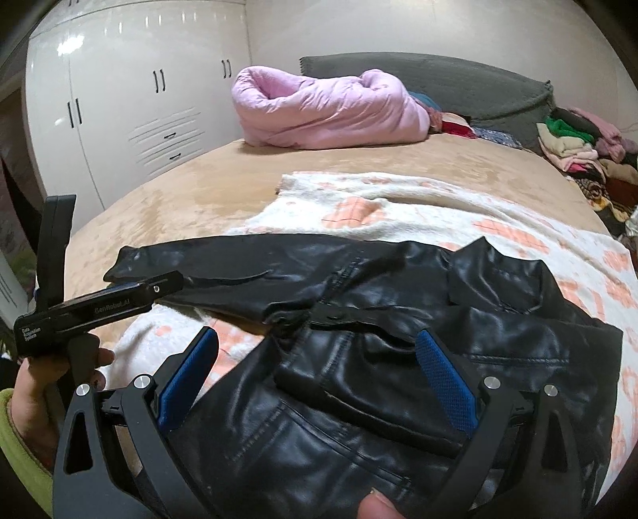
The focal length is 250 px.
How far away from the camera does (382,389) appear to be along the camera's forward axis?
0.565ft

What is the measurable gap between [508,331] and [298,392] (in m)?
0.21

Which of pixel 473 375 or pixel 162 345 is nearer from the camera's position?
pixel 473 375

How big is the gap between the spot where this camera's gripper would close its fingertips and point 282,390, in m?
0.10

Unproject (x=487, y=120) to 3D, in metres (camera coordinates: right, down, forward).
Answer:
(1.223, -1.021, 1.222)

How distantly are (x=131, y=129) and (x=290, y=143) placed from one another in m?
1.49

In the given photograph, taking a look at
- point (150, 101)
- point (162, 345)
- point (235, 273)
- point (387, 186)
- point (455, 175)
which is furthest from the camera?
point (150, 101)

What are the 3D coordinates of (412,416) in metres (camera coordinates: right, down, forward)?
(0.075, 0.121, 0.154)

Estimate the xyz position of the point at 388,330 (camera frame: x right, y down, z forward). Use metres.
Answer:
(0.063, 0.060, 0.205)

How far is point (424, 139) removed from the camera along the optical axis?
3.344ft

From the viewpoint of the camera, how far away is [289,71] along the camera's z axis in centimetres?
188.2

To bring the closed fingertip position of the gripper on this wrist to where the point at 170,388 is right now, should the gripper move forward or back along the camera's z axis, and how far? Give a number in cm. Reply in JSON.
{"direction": "back", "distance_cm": 6.4}

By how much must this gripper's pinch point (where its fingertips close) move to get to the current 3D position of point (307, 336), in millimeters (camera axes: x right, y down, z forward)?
(-10, 30, 83)

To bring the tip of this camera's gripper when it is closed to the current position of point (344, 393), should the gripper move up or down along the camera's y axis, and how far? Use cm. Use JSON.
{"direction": "down", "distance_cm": 6.9}

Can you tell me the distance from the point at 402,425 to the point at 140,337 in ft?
1.02

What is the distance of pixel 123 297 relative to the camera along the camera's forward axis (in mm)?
126

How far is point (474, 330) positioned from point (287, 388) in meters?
0.19

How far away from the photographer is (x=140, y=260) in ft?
1.17

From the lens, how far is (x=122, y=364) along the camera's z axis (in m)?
0.21

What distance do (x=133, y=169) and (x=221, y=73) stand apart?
4.247 ft

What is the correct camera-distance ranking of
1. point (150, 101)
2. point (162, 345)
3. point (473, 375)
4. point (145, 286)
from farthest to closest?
point (150, 101), point (162, 345), point (145, 286), point (473, 375)

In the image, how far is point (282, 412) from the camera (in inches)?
6.93

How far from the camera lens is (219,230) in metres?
0.45

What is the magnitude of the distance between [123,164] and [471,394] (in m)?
2.16

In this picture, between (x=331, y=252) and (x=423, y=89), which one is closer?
(x=331, y=252)

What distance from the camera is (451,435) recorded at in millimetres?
136
